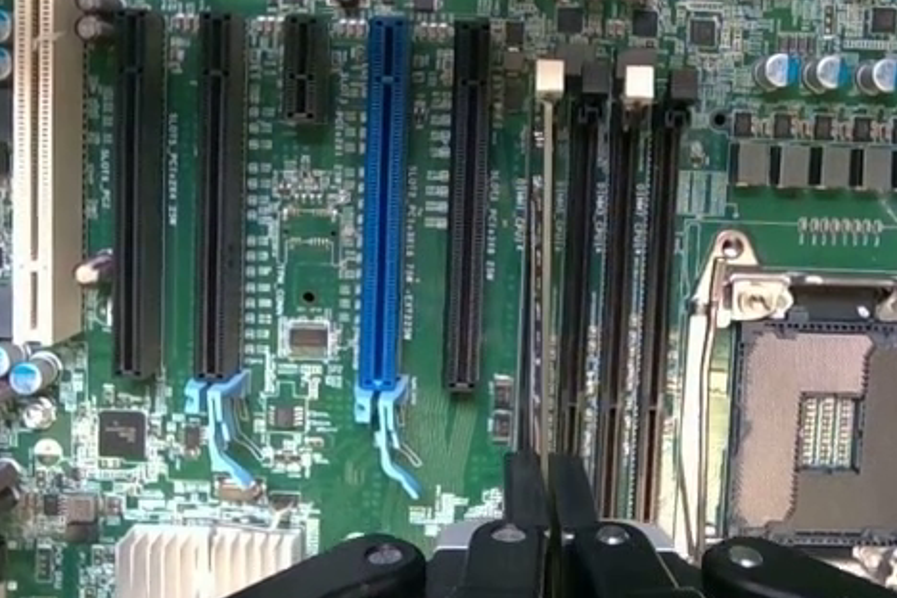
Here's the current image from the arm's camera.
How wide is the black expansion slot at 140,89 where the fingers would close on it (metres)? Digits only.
0.011
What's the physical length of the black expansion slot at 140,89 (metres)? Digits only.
0.090
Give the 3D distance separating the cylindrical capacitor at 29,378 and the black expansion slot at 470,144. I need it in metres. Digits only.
0.124
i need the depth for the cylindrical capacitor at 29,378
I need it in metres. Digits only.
0.186
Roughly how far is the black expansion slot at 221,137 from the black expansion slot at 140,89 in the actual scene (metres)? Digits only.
0.022
